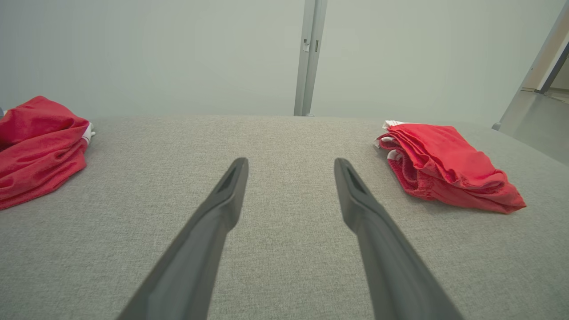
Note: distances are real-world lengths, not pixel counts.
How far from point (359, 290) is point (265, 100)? 68.9 centimeters.
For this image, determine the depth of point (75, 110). 69.9 centimeters.
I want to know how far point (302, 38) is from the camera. 69.9 centimeters.
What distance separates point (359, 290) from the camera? 18.8 centimeters.
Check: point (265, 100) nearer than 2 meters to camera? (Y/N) Y.
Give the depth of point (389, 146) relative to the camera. 32.9 centimeters.
